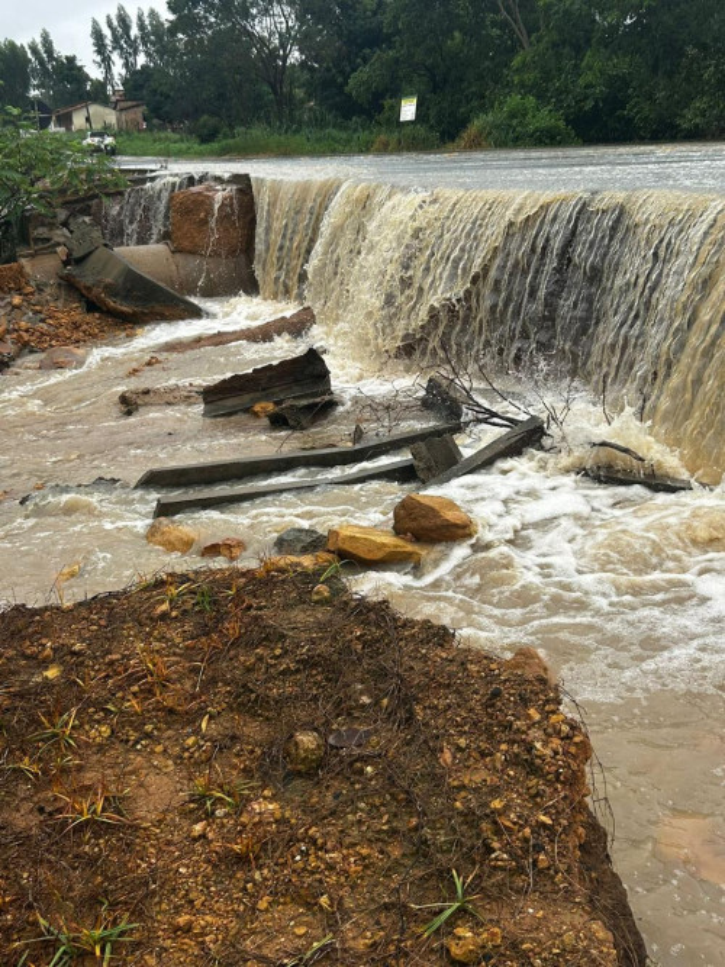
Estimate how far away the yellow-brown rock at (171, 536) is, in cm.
544.1
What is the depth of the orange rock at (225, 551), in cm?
522.3
